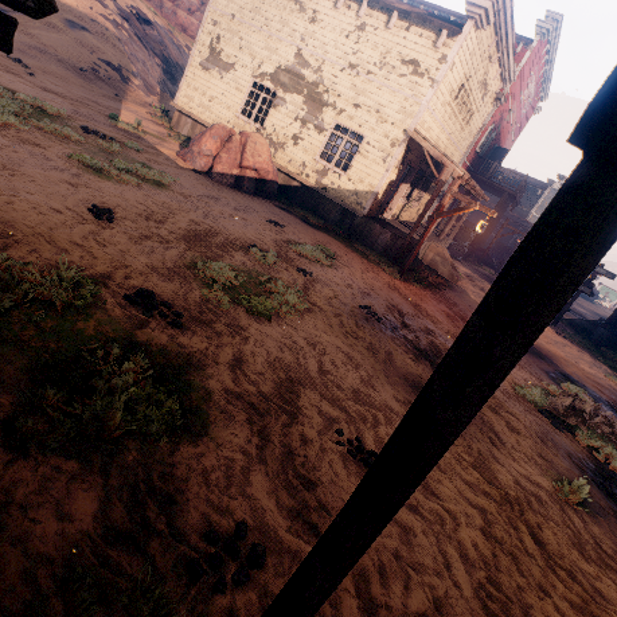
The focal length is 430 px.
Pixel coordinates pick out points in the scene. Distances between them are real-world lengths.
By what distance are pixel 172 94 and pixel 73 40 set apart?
834 centimetres

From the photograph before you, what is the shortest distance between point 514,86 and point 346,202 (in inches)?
605

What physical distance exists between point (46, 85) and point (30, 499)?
16021 millimetres

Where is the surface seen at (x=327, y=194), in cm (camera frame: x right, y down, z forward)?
(66, -420, 1567)

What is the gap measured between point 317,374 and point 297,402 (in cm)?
89

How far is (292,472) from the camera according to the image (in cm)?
406

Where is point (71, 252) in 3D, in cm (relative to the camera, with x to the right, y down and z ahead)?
(-308, -74, 541)

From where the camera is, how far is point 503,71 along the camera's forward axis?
19063 mm

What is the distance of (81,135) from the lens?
10748 mm

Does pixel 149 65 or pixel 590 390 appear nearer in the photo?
pixel 590 390

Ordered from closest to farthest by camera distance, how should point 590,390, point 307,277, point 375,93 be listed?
point 307,277 → point 590,390 → point 375,93

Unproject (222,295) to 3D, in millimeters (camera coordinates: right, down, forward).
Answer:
(-1329, -213, 6525)

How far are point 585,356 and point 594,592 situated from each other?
48.8ft

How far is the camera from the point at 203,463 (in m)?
3.64

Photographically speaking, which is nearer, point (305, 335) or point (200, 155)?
point (305, 335)

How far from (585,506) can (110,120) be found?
15698 millimetres

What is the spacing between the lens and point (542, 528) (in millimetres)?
5337

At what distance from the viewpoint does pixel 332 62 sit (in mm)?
14948

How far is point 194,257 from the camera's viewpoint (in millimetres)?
7444

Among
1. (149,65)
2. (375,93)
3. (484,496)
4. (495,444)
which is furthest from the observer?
(149,65)

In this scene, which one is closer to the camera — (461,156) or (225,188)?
(225,188)

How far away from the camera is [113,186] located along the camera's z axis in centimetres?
859

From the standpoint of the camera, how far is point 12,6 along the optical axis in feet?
9.98
